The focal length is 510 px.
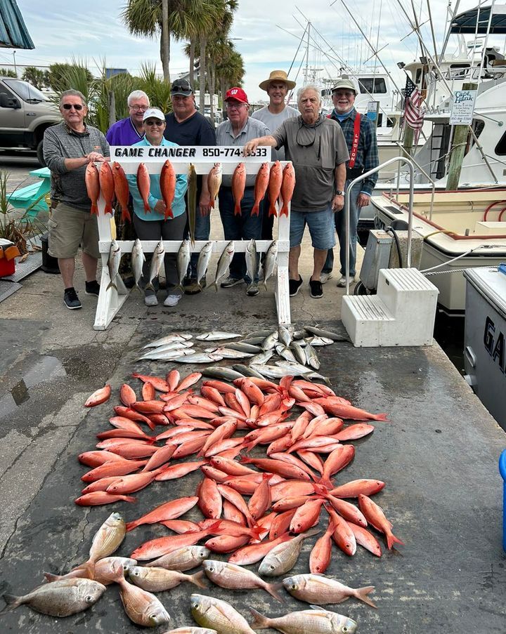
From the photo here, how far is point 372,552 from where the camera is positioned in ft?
7.95

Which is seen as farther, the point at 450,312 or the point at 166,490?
the point at 450,312

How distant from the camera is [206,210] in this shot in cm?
539

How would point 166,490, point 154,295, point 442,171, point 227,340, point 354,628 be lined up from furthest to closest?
point 442,171
point 154,295
point 227,340
point 166,490
point 354,628

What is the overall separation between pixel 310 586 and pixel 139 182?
3688 mm

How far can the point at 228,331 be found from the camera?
498 cm

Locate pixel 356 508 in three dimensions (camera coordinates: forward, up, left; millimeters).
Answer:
(2648, -1001, -541)

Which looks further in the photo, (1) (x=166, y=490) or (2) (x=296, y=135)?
(2) (x=296, y=135)

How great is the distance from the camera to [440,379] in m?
4.02

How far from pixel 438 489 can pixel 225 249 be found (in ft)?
9.71

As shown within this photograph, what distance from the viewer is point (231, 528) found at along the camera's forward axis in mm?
2506

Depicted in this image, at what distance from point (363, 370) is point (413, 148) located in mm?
10383

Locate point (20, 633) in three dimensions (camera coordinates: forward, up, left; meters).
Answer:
(2.05, -1.28, 0.94)

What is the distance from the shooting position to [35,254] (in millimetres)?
7184

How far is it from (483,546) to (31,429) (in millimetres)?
2831

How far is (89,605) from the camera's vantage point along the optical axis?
7.04 feet

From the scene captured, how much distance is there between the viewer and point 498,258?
6086 mm

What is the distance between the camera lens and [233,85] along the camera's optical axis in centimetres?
6512

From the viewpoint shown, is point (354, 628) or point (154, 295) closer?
point (354, 628)

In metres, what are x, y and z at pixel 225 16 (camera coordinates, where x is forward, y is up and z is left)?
(36.69, 21.75, 2.01)

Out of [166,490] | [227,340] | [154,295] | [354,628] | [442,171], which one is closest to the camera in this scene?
[354,628]

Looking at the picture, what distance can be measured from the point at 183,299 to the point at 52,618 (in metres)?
3.93

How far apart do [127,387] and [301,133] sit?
3.14m
